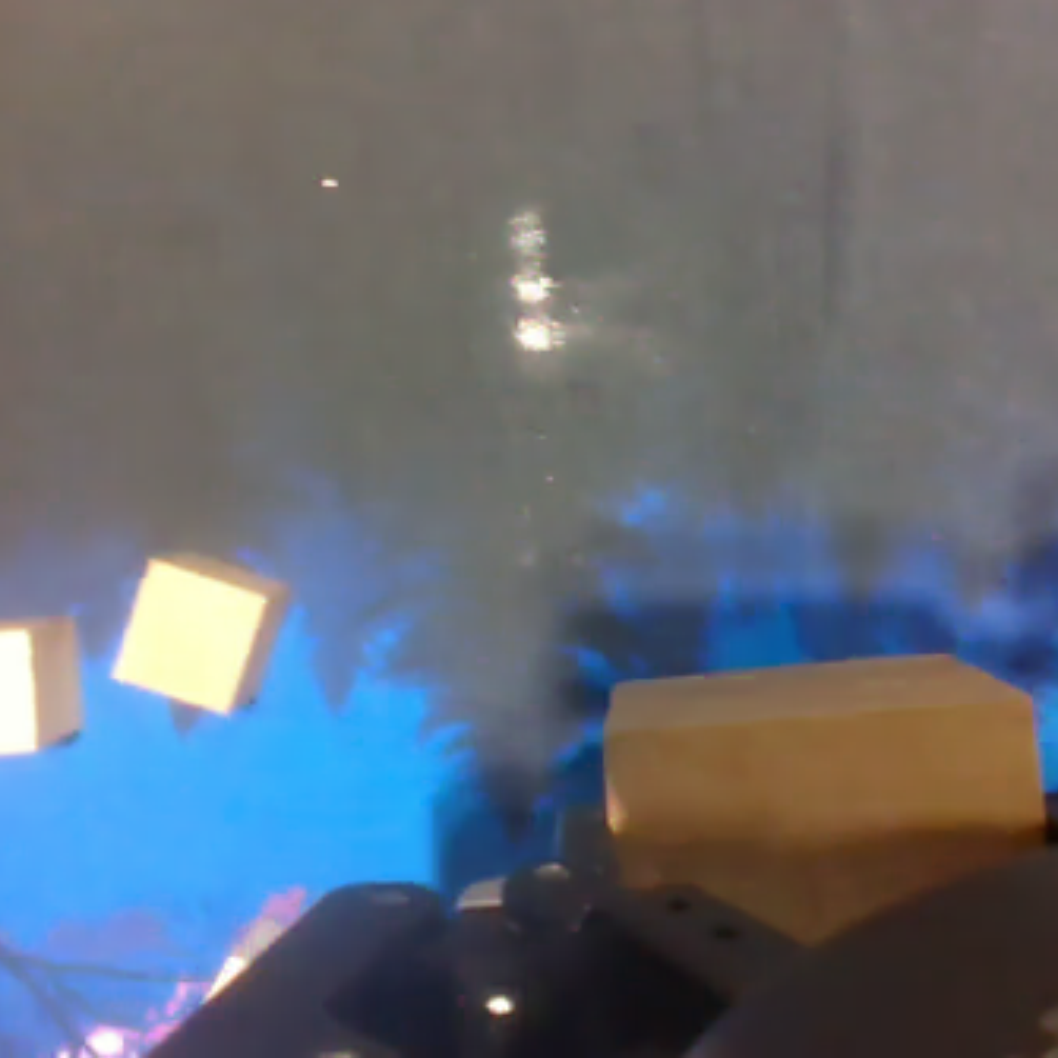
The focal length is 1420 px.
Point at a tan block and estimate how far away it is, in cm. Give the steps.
Position in the image: (213, 604)
Edge pixels: (132, 609), (267, 654)
Apparent size = sqrt((267 - 132)^2 + (654 - 609)^2) = 142 px
Physical size ≈ 3.4 cm
Depth = focal length * physical size / apparent size = 1420 * 3.4 / 142 = 34.0 cm
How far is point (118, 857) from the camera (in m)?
0.371
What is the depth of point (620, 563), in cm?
36.9
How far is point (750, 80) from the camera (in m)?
0.363
